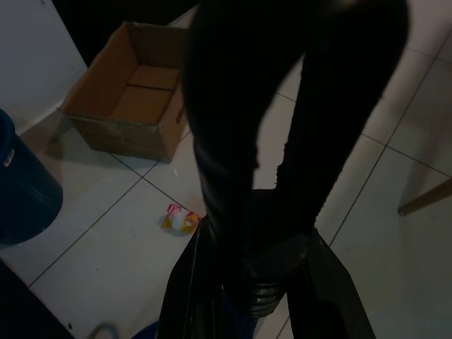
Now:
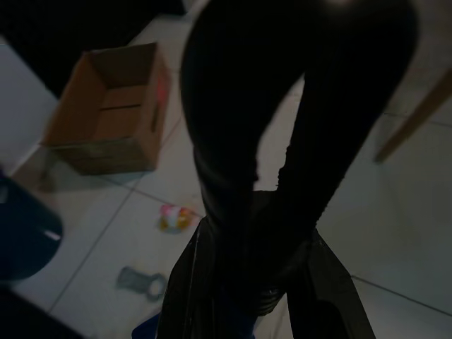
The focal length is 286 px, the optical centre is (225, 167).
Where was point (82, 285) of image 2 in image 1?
[68, 265]
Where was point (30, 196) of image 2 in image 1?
[37, 161]
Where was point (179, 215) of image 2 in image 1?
[186, 219]
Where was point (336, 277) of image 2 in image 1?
on the gripper
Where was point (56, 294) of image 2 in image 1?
[40, 268]
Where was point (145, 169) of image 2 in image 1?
[159, 160]
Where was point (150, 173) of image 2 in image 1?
[164, 164]
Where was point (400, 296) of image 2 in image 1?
out of view
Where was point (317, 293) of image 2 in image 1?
on the gripper
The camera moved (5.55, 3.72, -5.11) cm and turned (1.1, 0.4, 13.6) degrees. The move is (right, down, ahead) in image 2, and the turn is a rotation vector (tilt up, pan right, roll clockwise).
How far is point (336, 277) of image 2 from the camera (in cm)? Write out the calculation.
Match in image 1: it moves with the camera, so can't triangulate
Depth ≈ 7.0 cm
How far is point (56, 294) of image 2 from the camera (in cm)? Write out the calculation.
Match in image 1: (40, 268)
Lens distortion: small
Without the rotation = (40, 268) rotated by (-1.1, -0.4, -13.6) degrees = (66, 316)
Parallax in y = 316 − 294 = 22 px
Pixels from centre = 316 − 167 = 149 px
Depth = (focal length × move down − pixels from centre × move ahead) / parallax = (286 × 3.72 − 149 × (-5.11)) / 22 = (1063.92 − (-761.39)) / 22 = 1825.31 / 22 = 83.0 cm
